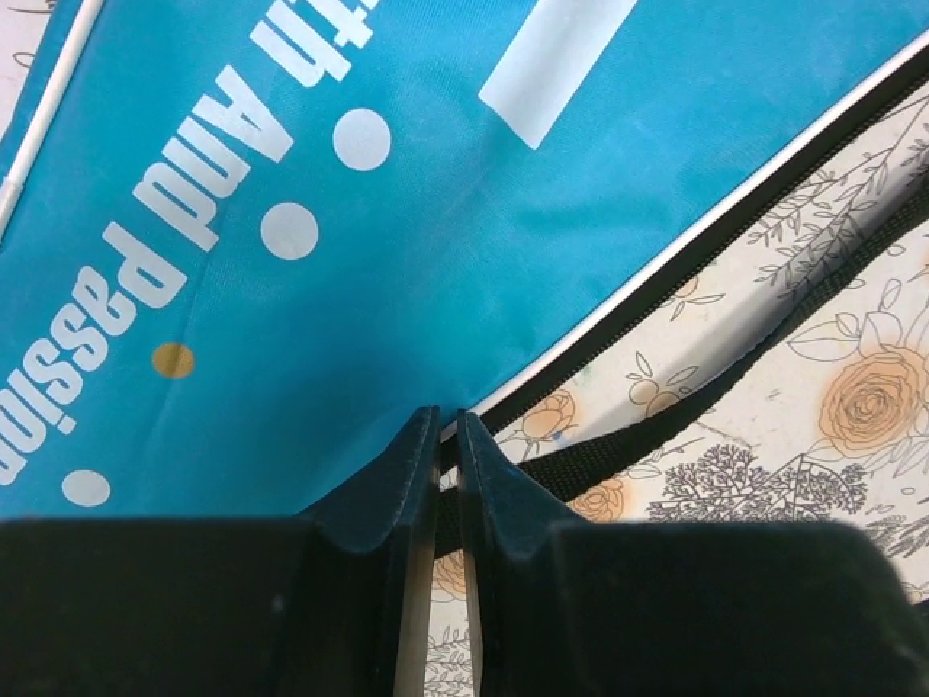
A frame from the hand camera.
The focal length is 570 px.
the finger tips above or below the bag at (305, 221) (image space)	Below.
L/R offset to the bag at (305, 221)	3.7 centimeters left.
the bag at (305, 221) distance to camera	14.6 centimeters.
